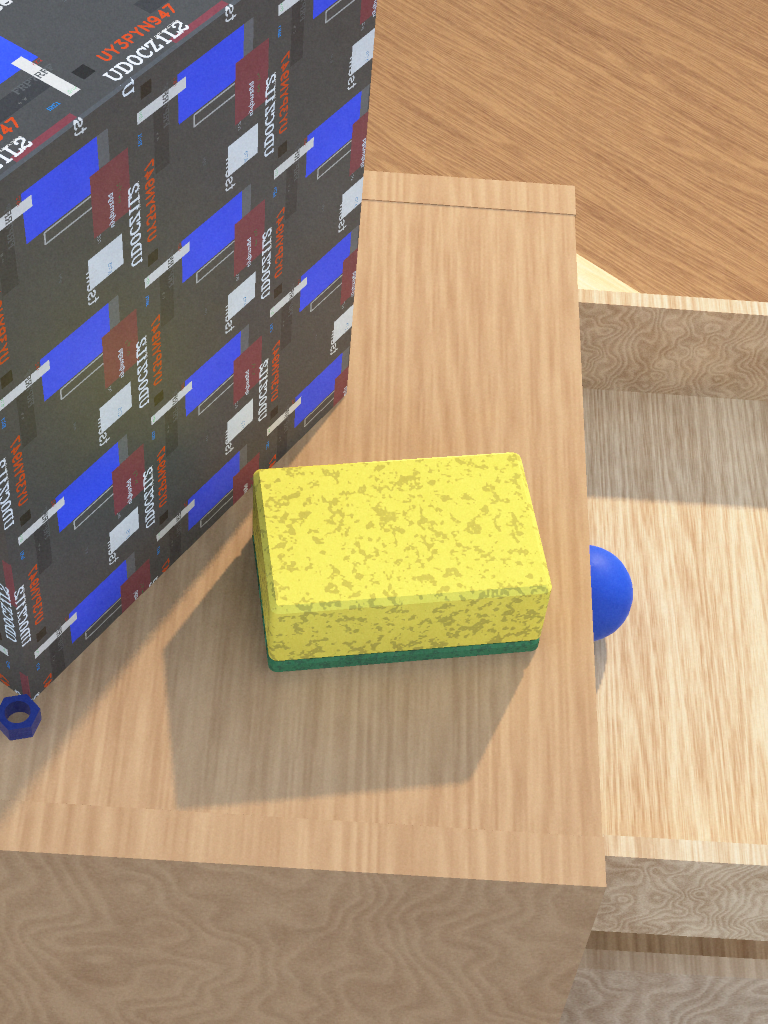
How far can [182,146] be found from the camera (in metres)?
0.520

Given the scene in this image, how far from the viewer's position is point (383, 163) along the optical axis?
114.42 inches

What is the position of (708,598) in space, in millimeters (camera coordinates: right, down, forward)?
(135, 36, 775)

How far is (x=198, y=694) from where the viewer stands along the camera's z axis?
628mm

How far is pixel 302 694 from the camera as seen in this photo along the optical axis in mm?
631

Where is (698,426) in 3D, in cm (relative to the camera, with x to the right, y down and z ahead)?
(14.1, -3.8, 83.4)

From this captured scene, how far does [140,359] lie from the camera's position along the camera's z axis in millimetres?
563

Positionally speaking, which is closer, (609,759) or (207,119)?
(207,119)

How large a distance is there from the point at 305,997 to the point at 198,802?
0.108 metres

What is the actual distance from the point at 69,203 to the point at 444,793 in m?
0.236

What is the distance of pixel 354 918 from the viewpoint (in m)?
0.617

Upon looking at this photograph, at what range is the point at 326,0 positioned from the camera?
0.546 meters

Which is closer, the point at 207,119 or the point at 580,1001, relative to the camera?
the point at 207,119

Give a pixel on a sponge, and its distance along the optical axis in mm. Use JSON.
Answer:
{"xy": [397, 561], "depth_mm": 621}

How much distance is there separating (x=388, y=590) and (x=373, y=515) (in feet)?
0.103

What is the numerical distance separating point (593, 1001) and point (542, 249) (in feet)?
0.998

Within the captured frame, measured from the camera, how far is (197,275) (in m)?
0.566

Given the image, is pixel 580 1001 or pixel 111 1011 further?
pixel 580 1001
